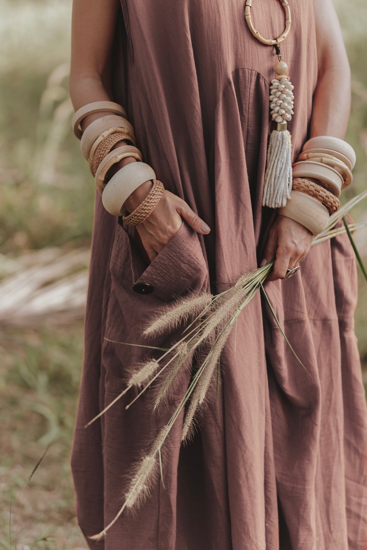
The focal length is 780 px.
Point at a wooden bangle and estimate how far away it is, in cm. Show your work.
Pixel: (333, 164)
Endpoints: (303, 153), (352, 178)
Apparent size = √((352 - 303)² + (178 - 153)²) = 55 px
True size ≈ 8.0 cm
Depth = focal length × true size / apparent size = 780 × 8.0 / 55 = 113.5 cm
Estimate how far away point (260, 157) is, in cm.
113.5
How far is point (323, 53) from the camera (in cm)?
121.8
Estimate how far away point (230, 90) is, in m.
1.088
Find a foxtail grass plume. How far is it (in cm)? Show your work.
Pixel: (204, 382)
Endpoints: (182, 440), (227, 325)
Apparent size = √((227 - 182)² + (440 - 325)²) = 123 px
True size ≈ 16.5 cm
Depth = focal length × true size / apparent size = 780 × 16.5 / 123 = 104.6 cm
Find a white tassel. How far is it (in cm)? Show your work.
Pixel: (279, 141)
Endpoints: (277, 207), (279, 51)
Apparent size = √((279 - 277)² + (207 - 51)²) = 156 px
True size ≈ 22.3 cm
Depth = focal length × true size / apparent size = 780 × 22.3 / 156 = 111.5 cm
